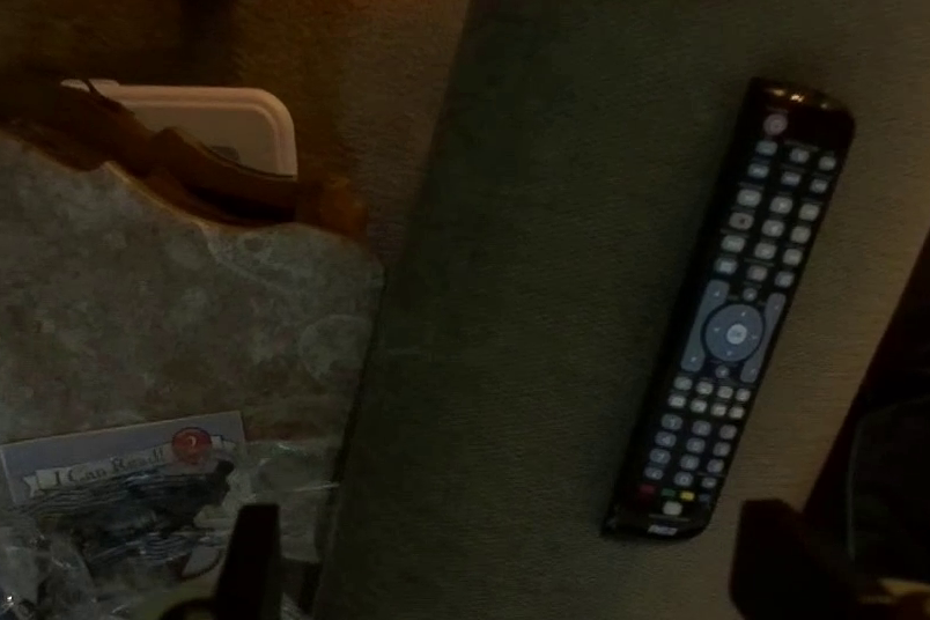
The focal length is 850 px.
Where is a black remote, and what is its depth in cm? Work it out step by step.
Location: (792, 134)
Edge pixels: (657, 537), (808, 89)
Apparent span = sqrt((808 - 657)^2 + (537 - 89)^2) = 473 px
True span ≈ 20.9 cm
Distance from the camera = focal length * true span / apparent span = 850 * 20.9 / 473 = 37.6 cm
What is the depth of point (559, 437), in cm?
41.6
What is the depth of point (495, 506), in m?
0.433
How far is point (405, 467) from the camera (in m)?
0.458
